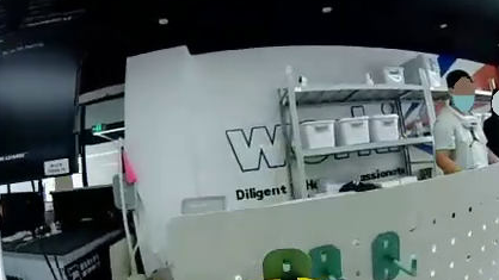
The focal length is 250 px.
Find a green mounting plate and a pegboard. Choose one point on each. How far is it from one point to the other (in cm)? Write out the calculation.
Green mounting plate: pixel (300, 261), depth ≈ 12.0 cm
Pegboard: pixel (486, 231), depth ≈ 19.8 cm
Offset across the image ≈ 20.7 cm
Depth offset = 19.8 − 12.0 = 7.8 cm
Straight-line distance = √(offset across the image² + depth offset²) = √(20.7² + 7.8²) = 22.1 cm
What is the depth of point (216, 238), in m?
0.167
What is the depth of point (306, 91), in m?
2.196
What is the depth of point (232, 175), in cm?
264.3
